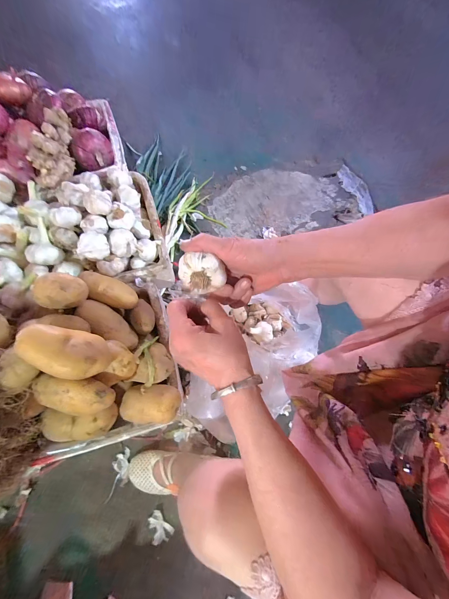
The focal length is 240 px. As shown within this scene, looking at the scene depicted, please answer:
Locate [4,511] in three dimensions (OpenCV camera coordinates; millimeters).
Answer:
(-580, 560, 602)

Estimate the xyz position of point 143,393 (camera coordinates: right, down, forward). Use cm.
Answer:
(-15.0, 17.5, 43.6)

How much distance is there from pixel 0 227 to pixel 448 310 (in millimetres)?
782

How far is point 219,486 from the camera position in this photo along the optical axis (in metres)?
0.269

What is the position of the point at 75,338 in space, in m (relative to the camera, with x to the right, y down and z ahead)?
(-0.225, 0.059, 0.359)

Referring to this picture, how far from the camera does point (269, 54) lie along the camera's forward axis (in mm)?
986

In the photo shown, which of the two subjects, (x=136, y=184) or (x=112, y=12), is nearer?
(x=136, y=184)

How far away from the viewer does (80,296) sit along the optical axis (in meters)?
0.421

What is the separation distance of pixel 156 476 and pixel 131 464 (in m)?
0.075

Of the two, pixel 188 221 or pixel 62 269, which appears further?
pixel 188 221

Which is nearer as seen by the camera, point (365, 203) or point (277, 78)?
point (365, 203)

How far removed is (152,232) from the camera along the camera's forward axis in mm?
596

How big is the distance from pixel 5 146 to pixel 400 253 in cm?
83.8

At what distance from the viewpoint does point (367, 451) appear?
1.035ft

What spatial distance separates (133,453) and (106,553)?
0.747ft

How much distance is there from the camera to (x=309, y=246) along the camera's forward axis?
0.283m

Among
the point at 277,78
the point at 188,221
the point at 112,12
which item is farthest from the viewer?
the point at 112,12

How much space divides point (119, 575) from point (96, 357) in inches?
25.55

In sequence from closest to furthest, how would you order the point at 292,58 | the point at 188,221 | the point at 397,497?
the point at 397,497
the point at 188,221
the point at 292,58

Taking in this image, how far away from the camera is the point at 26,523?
58.4 cm

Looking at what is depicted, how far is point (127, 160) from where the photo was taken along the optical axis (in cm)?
103.5

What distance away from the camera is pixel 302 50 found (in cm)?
96.0

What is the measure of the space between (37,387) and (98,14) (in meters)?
1.962
